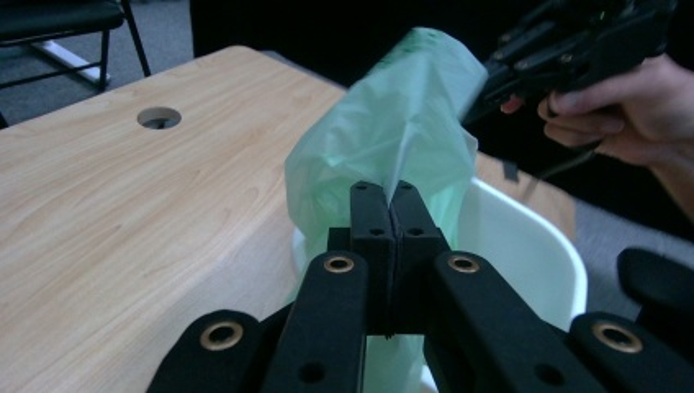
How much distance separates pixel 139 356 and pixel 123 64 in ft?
5.551

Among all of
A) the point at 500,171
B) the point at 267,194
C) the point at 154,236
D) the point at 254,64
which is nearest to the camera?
the point at 154,236

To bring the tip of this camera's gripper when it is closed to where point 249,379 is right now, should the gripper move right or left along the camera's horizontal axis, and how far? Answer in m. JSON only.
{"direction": "left", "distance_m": 0.024}

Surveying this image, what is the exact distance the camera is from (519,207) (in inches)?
7.94

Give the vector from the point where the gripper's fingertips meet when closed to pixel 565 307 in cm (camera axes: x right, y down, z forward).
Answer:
(9.2, 4.4, 5.0)

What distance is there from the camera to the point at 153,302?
0.277 meters

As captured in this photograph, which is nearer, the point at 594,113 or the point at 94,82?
the point at 594,113

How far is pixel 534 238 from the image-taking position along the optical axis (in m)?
0.199

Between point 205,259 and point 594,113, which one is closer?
point 594,113

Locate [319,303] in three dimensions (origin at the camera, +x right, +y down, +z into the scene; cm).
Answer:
(-0.5, 1.9, 6.2)

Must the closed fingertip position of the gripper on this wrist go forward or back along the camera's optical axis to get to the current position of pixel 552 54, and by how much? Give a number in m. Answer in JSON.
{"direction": "forward", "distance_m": 0.089}

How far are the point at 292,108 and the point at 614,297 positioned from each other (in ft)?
4.182

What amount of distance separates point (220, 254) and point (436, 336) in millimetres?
279

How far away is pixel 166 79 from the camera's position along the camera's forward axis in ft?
1.643

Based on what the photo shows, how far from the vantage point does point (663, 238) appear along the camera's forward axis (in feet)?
4.790

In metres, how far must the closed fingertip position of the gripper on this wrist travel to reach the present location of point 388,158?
0.023

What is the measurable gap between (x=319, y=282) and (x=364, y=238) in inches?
0.66

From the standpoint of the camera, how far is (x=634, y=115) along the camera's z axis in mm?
236

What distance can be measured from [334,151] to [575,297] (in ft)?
0.430

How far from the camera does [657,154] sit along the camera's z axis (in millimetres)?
255

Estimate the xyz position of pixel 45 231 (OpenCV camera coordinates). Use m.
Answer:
(-0.257, 0.030, 0.300)

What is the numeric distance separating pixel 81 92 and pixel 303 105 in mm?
1320

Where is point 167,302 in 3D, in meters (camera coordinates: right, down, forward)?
(-0.142, 0.083, 0.280)

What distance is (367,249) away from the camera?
8.0 centimetres

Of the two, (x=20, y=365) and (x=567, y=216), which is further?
(x=567, y=216)

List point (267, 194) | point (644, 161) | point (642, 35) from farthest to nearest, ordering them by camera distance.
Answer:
point (267, 194) > point (644, 161) > point (642, 35)

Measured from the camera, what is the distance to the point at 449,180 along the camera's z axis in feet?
0.478
